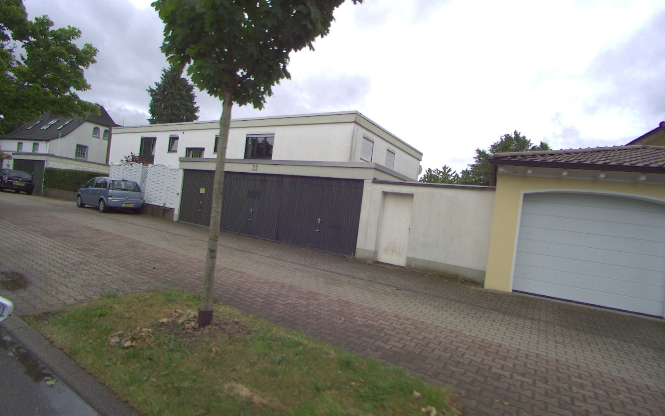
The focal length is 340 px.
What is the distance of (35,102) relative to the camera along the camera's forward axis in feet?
43.8

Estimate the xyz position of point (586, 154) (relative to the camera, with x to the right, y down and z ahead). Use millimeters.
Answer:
(6122, -1456, 8279)

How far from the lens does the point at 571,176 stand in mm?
7101

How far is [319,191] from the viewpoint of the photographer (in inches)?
442

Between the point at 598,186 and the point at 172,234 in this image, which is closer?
the point at 598,186

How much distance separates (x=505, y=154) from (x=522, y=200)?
1.03 meters

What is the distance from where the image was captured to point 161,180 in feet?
54.8

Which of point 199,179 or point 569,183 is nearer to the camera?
point 569,183

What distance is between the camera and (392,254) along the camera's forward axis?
9.87 meters

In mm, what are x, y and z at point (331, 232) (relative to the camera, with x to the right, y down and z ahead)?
(-89, 462, 10856)

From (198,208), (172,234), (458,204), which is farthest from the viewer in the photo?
(198,208)

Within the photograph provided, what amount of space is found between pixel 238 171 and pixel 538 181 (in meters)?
10.1

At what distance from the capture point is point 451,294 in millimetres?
6850

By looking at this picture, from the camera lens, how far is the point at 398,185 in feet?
31.6

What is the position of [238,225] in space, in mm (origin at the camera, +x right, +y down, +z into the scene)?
(-3688, 299, 13236)

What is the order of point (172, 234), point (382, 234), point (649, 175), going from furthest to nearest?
point (172, 234), point (382, 234), point (649, 175)

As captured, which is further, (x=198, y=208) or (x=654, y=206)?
(x=198, y=208)

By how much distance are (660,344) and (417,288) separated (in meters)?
3.73

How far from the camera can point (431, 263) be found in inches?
354

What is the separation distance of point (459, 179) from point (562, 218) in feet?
102

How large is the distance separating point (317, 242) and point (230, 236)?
11.1ft

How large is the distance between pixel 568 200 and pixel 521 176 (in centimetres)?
109

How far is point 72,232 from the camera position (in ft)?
30.5
